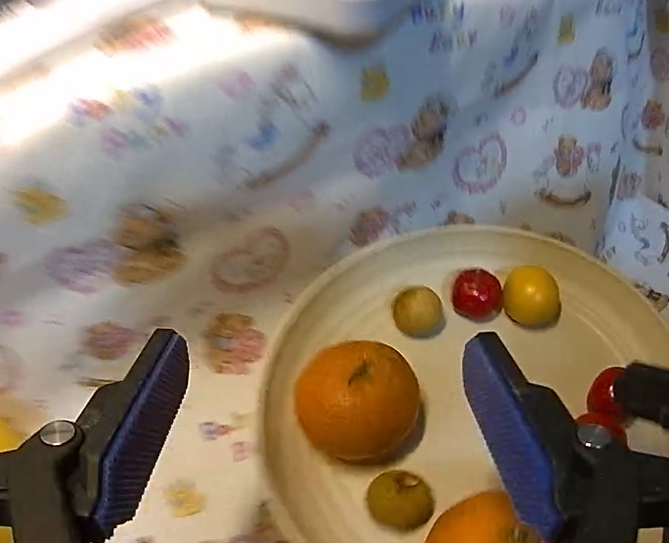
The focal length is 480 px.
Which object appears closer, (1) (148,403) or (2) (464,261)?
(1) (148,403)

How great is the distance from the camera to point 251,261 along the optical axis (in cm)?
20.6

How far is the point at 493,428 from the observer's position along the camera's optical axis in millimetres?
97

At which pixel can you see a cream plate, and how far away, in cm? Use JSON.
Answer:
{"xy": [599, 269], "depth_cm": 22.4}

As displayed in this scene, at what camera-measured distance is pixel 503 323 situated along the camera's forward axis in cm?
23.3

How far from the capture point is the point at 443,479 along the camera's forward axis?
184 millimetres

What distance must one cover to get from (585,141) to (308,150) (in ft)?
0.587

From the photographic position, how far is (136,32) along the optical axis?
155 mm

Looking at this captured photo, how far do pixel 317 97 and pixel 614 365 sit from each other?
18.8 centimetres

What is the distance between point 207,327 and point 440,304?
0.109 meters

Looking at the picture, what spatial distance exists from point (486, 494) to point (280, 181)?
0.462 feet

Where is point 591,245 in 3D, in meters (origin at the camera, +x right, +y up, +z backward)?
(0.167, 0.013, -0.281)

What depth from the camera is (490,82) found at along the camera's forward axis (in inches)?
8.34

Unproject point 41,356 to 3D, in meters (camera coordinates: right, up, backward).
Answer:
(-0.125, -0.040, -0.178)

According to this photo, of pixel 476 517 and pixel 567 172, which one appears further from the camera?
pixel 567 172

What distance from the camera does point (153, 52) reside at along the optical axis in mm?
145

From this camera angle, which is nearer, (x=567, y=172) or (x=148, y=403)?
(x=148, y=403)

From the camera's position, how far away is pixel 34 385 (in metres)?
0.185
